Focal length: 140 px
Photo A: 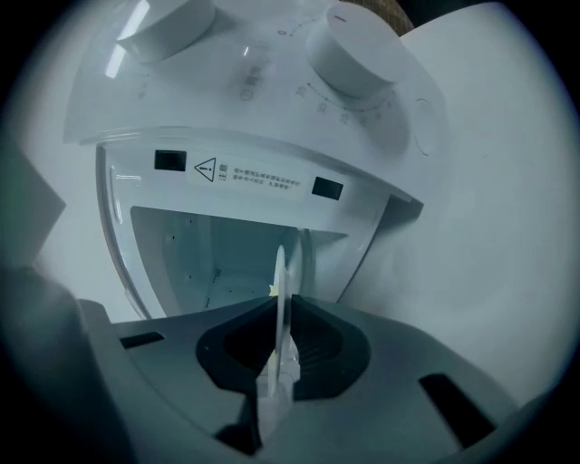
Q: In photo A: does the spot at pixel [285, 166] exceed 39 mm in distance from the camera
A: Yes.
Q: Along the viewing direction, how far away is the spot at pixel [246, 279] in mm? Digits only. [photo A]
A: 400
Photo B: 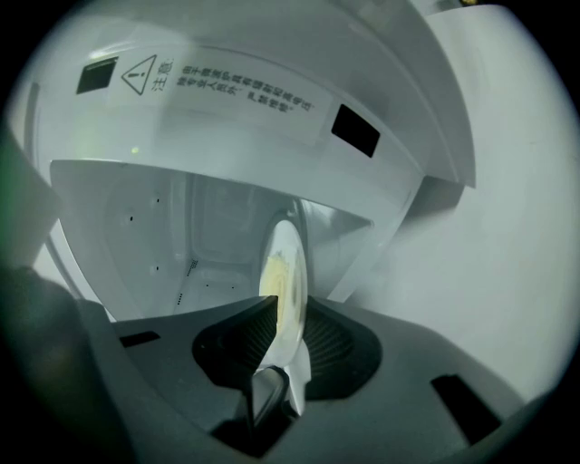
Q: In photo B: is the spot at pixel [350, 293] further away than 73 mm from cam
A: Yes.
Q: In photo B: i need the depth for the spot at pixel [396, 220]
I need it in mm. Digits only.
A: 74
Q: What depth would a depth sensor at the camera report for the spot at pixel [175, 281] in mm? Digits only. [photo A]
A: 200
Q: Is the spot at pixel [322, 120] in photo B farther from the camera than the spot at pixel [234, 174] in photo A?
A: No.
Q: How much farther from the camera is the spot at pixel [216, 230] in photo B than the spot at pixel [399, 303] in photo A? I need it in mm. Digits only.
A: 208
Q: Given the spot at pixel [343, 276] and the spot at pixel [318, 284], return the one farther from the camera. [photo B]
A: spot at pixel [318, 284]
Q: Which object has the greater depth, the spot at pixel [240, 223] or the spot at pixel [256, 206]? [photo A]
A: spot at pixel [240, 223]
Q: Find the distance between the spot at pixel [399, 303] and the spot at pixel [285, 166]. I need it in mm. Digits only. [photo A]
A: 145
